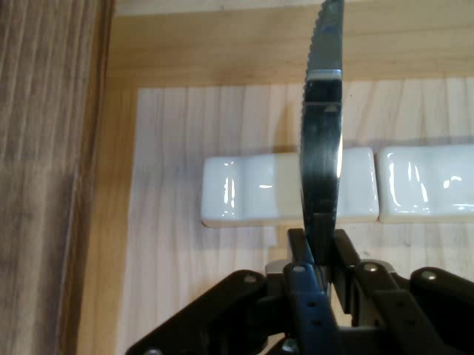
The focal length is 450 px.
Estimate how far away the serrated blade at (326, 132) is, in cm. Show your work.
Physical size: about 1.4 cm
Endpoints: (301, 132), (341, 132)
Size in the image = 341 - 301 = 40 px
Depth = focal length * physical size / size in the image = 450 * 1.4 / 40 = 15.8 cm
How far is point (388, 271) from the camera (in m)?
0.139
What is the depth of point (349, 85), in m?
0.314
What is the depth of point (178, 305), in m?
0.304
